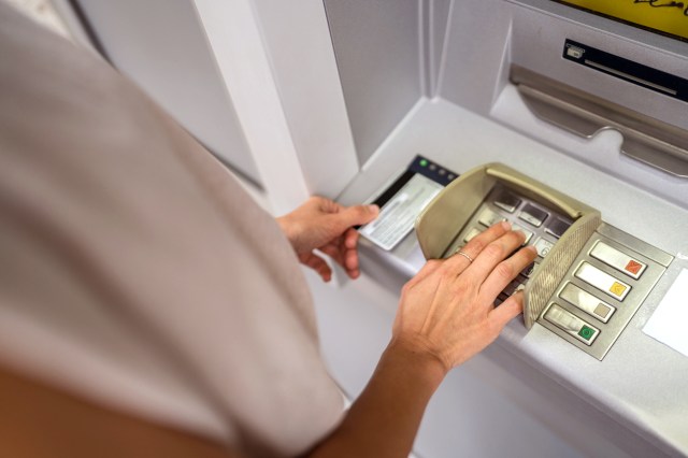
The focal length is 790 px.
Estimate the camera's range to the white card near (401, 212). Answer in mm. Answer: ~693 mm
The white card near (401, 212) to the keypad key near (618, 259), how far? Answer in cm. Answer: ~18.4 cm
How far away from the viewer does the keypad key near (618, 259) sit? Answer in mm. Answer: ~615 mm
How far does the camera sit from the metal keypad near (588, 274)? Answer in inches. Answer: ~24.1 in
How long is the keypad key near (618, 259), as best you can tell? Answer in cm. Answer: ~4.4 cm
